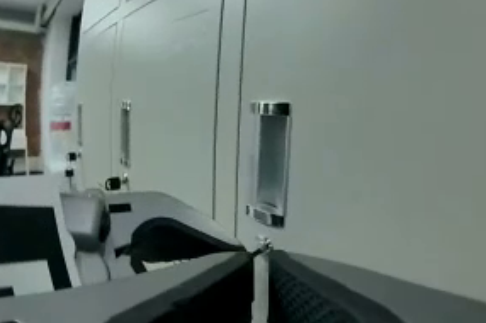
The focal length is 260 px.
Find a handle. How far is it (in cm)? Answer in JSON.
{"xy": [272, 114], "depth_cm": 21.4}
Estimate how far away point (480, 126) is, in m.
0.124
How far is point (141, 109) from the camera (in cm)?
35.9
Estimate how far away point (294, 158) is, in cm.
20.3
